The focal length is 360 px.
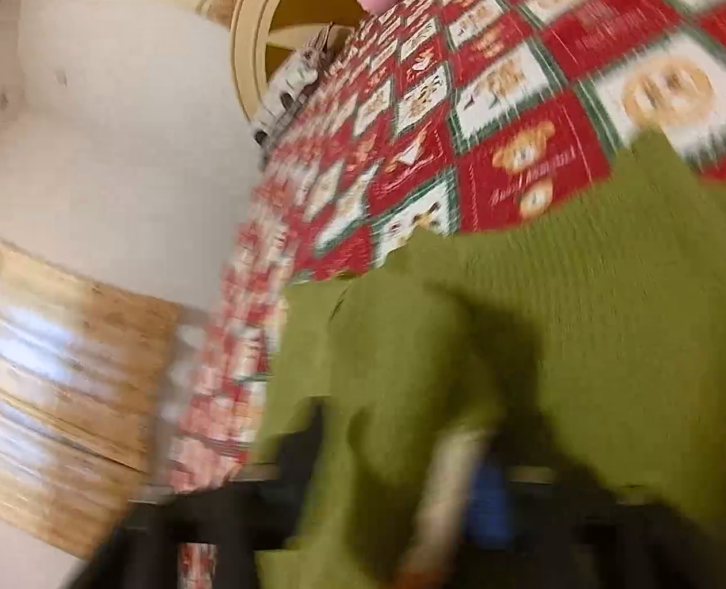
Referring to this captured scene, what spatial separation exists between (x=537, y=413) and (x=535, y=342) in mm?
28

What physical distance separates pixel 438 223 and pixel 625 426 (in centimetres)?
16.7

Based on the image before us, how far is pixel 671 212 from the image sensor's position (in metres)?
0.091

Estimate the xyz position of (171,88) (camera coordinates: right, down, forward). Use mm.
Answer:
(-1101, -1174, 1533)

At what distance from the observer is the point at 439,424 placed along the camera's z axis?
9.1 centimetres

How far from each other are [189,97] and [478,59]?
1.954 metres

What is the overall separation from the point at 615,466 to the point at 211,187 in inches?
92.37

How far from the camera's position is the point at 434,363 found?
99 millimetres

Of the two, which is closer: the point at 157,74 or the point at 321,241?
the point at 321,241

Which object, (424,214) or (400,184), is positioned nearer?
(424,214)

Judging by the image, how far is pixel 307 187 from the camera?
1.831 feet

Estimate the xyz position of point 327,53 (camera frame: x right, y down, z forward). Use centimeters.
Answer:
(-16.2, -97.1, 117.6)

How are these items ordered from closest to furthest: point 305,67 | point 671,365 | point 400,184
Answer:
point 671,365 < point 400,184 < point 305,67

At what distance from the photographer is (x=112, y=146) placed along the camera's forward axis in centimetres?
164.2

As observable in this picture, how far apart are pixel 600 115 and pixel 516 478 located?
0.573 ft

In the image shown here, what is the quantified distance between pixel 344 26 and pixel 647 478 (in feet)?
5.484

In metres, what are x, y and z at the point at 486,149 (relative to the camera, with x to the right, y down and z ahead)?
(0.077, -0.094, 0.204)

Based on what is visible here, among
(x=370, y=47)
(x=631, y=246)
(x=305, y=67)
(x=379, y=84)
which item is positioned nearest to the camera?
(x=631, y=246)

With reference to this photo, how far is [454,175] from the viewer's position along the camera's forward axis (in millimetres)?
224

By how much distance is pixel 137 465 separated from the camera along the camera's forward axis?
135.4 cm

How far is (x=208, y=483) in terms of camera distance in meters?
0.523

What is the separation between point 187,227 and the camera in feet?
6.209

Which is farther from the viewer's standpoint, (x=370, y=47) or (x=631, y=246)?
(x=370, y=47)
